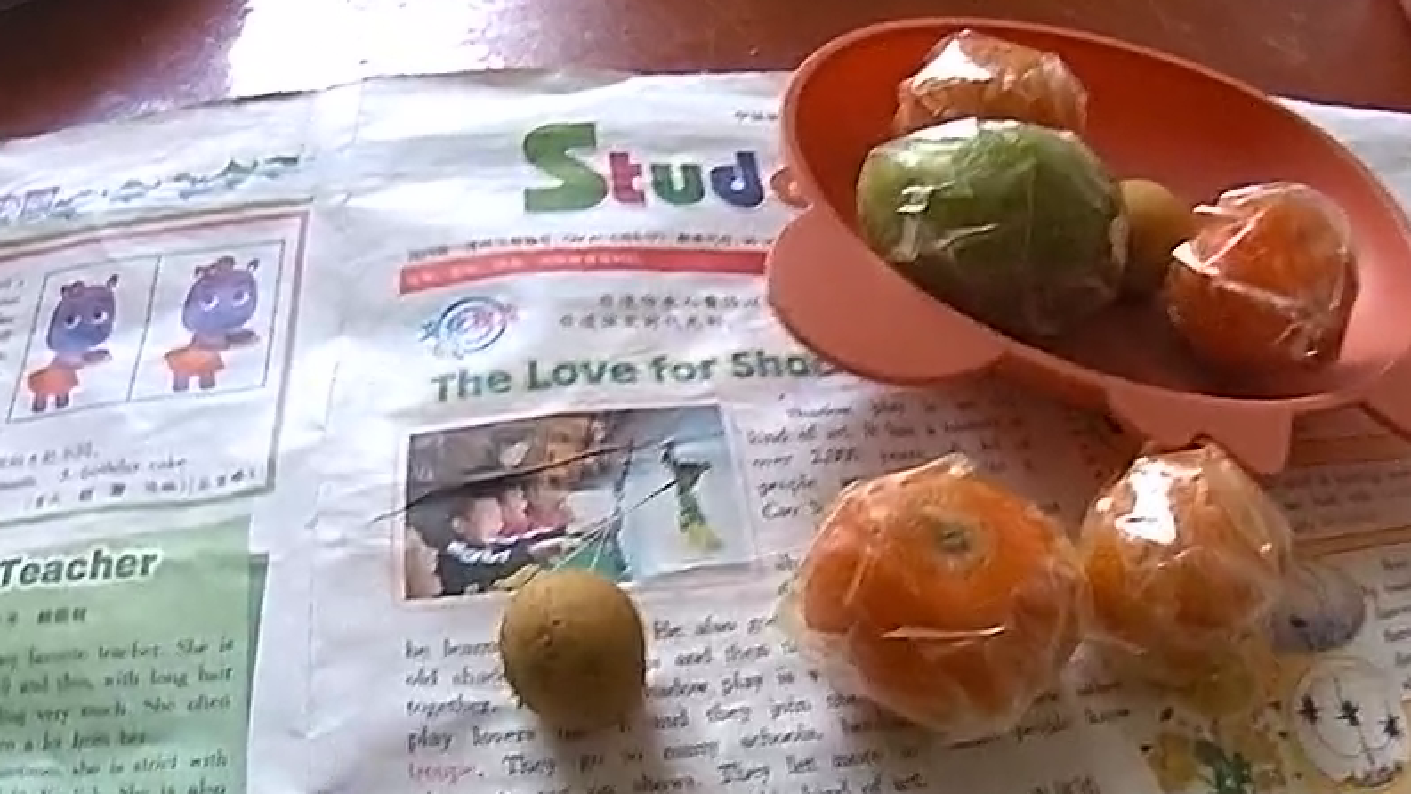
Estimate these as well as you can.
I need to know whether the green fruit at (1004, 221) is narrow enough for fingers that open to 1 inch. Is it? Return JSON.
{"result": false}
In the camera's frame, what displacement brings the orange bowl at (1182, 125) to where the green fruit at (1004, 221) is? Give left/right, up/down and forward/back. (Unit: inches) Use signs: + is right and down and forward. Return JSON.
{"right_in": -2.5, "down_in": 2.1, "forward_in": -3.0}
